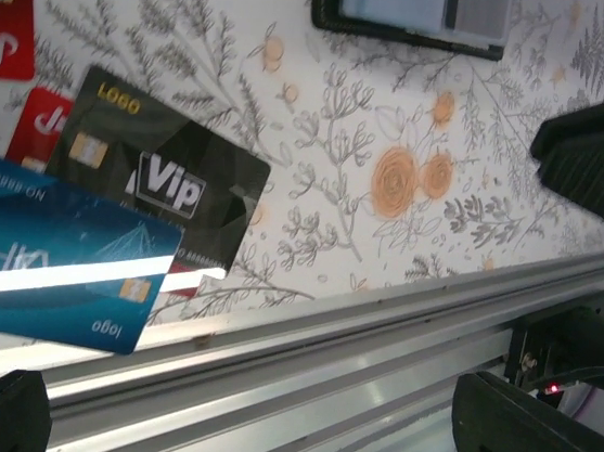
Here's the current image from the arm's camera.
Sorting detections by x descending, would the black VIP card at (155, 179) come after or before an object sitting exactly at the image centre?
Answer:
after
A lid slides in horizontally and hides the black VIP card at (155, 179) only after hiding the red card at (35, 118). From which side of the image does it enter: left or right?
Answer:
left
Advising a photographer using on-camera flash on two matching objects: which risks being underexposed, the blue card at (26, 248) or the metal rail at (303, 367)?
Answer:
the metal rail
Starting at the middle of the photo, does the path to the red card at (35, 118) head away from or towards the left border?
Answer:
towards
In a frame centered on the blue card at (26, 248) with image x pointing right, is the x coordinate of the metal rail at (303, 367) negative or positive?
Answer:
positive
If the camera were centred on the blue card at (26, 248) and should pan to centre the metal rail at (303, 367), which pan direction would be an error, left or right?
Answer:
left
